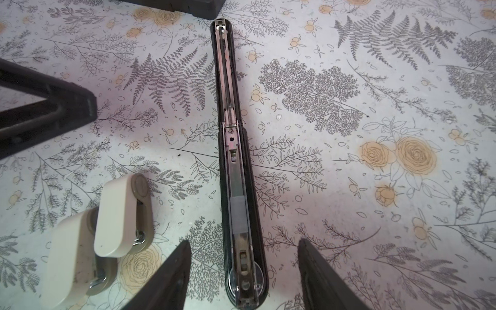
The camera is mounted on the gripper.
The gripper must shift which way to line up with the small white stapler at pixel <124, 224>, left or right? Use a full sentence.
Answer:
The lateral correction needed for the small white stapler at pixel <124, 224> is to the left.
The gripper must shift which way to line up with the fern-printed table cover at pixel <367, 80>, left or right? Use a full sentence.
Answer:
The lateral correction needed for the fern-printed table cover at pixel <367, 80> is to the right.
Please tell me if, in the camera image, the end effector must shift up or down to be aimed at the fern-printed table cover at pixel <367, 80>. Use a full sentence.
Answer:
Pointing the TCP at the fern-printed table cover at pixel <367, 80> means moving it in the image up.
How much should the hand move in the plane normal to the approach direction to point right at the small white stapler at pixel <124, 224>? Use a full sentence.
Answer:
To center the small white stapler at pixel <124, 224> on the tool axis, the gripper moves 9.3 centimetres to the left and 2.2 centimetres down.
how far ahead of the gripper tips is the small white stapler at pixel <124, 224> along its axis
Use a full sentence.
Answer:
Measured along the approach axis, the fingertips are short of the small white stapler at pixel <124, 224> by 3.7 centimetres.
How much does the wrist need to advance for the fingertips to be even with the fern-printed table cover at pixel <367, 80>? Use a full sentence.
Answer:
The remaining forward travel before the fingers are even with the fern-printed table cover at pixel <367, 80> is 16.4 centimetres.
